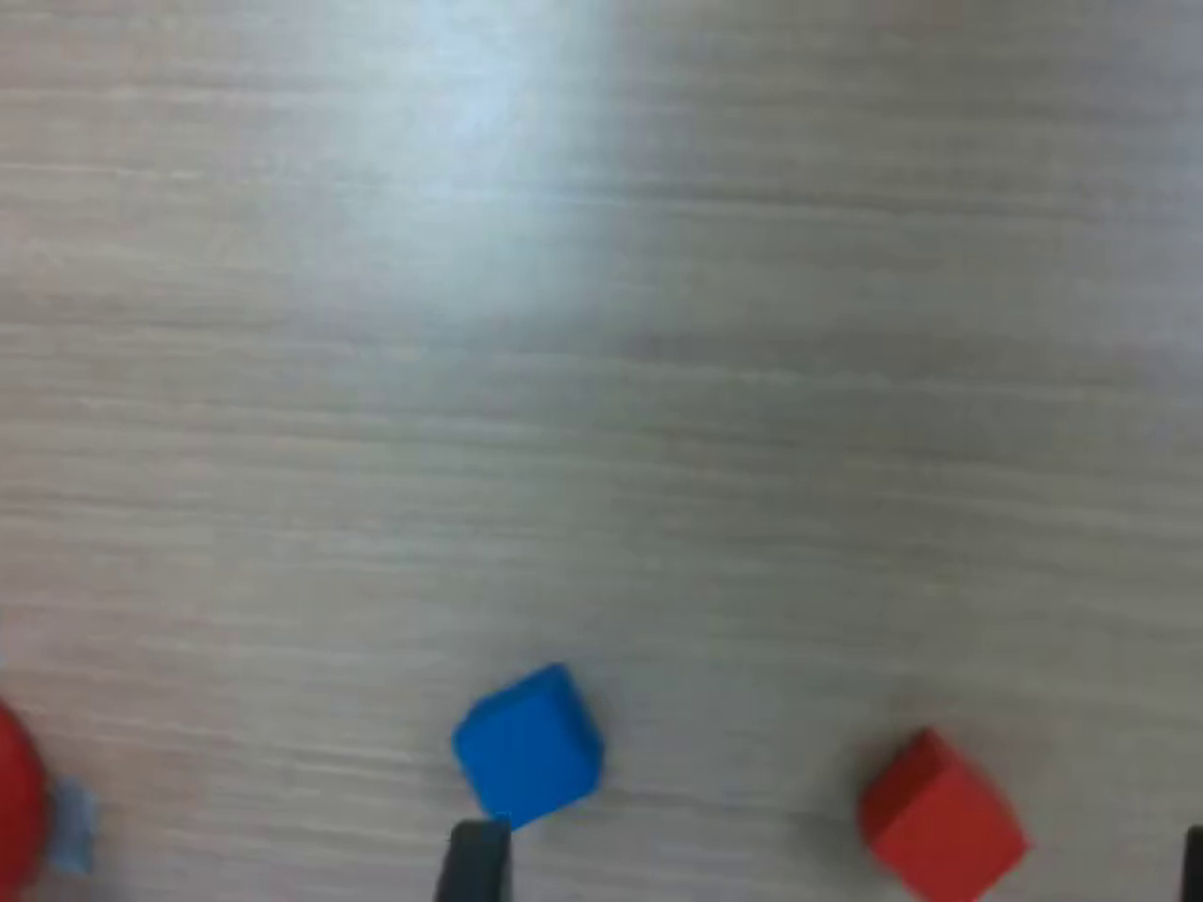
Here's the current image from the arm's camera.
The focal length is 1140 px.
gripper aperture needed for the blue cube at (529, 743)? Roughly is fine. 3 cm
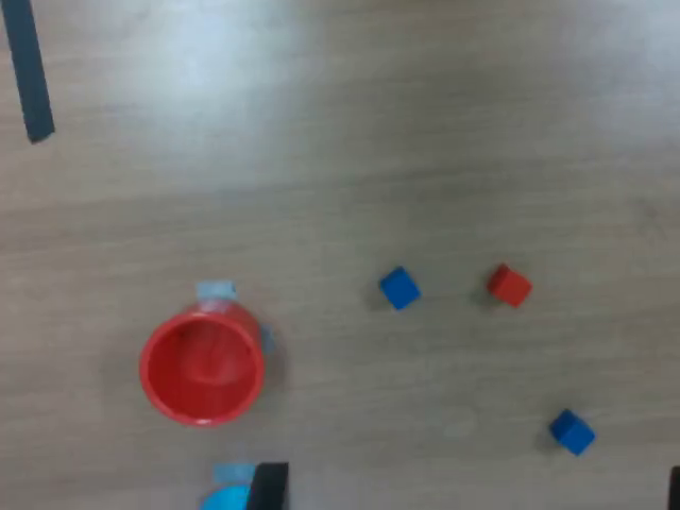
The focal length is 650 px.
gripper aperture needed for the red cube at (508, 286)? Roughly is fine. 3 cm
